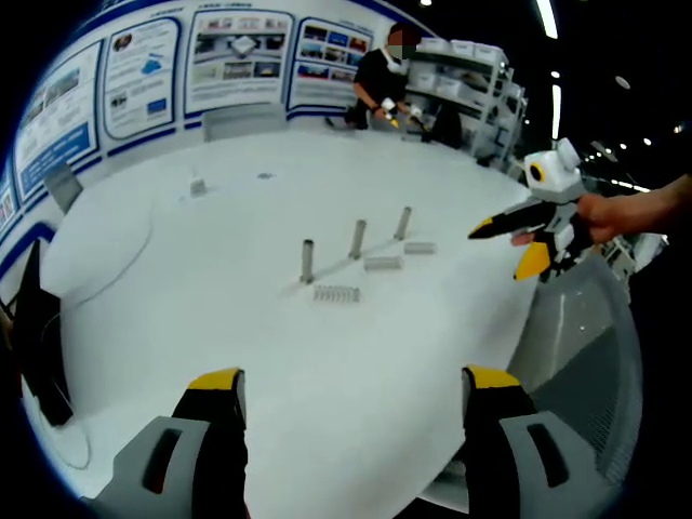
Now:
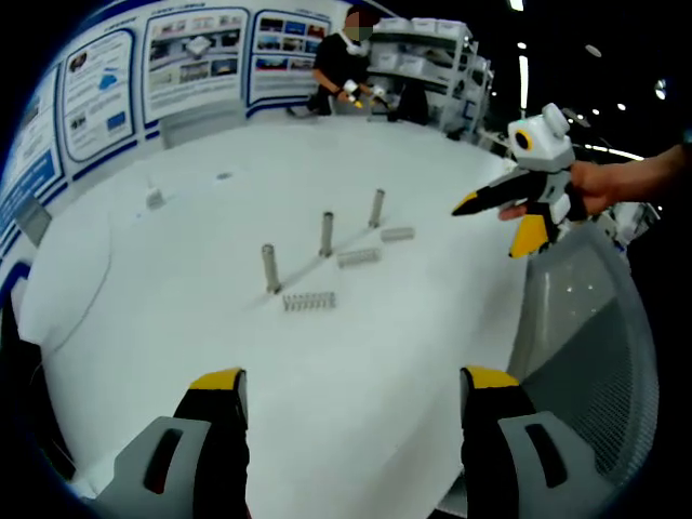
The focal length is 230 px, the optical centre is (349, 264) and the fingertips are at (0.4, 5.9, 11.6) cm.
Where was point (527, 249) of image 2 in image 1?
[529, 273]
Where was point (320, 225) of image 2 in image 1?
[352, 231]
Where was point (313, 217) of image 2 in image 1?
[346, 223]
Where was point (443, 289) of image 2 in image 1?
[456, 303]
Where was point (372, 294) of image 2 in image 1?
[391, 296]
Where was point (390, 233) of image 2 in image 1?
[413, 246]
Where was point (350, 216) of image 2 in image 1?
[380, 226]
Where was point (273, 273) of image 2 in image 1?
[308, 265]
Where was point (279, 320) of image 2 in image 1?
[307, 309]
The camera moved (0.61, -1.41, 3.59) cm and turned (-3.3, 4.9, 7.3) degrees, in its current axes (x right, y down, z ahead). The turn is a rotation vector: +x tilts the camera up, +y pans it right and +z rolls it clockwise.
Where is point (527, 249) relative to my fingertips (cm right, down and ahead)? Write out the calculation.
In image 1: (529, 273)
Lens distortion: too large to triangulate
Depth by eye: about 15.4 cm
Right of the camera: about 15.2 cm
Down from the camera: about -1.3 cm
From the fingertips = (right, down, depth) - fingertips = (15.2, -1.3, 15.4) - (0.4, 5.9, 11.6) = (14.8, -7.2, 3.8) cm
Would closing now pinch that exact spot? no
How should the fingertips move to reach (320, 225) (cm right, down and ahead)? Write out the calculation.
In image 1: (352, 231)
Lens distortion: small
Without the rotation = (352, 231) rotated by (3.3, -4.9, -7.3) degrees = (327, 218)
Disparity in x = 327 - 320 = 7 px, too small to triangulate
Depth by eye: about 32.3 cm
Right of the camera: about -4.2 cm
Down from the camera: about -5.6 cm
From the fingertips = (right, down, depth) - fingertips = (-4.2, -5.6, 32.3) - (0.4, 5.9, 11.6) = (-4.6, -11.5, 20.7) cm
Would closing now pinch that exact spot? no
